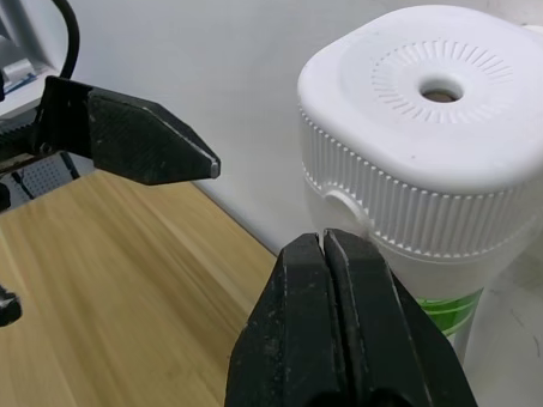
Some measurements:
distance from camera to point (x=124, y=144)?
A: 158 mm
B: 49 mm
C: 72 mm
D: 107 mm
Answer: A: 158 mm
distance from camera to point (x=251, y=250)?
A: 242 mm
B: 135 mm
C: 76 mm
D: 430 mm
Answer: D: 430 mm
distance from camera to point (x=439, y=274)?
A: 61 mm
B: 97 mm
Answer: B: 97 mm
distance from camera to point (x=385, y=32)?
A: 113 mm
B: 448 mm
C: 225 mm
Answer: A: 113 mm
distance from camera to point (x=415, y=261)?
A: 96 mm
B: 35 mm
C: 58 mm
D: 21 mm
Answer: A: 96 mm
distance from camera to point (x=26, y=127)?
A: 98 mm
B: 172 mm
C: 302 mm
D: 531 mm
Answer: B: 172 mm
